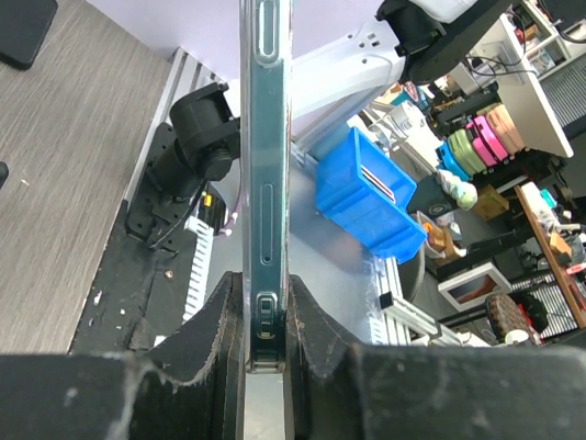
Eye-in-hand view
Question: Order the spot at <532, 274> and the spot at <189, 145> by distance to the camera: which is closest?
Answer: In this photo, of the spot at <532, 274> and the spot at <189, 145>, the one closer to the camera is the spot at <189, 145>.

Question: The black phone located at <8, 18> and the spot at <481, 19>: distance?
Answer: The Euclidean distance from the black phone located at <8, 18> to the spot at <481, 19> measures 51.8cm.

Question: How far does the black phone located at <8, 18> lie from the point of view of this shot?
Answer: Relative to the camera, the black phone located at <8, 18> sits at a depth of 48.5cm.

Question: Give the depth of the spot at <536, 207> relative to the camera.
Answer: The distance between the camera and the spot at <536, 207> comes out to 289.4cm.

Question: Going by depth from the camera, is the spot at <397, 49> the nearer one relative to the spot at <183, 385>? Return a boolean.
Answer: false

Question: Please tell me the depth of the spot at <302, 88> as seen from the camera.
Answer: The spot at <302, 88> sits 45.9cm from the camera.

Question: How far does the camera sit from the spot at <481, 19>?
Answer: From where the picture was taken, the spot at <481, 19> is about 42.2cm away.

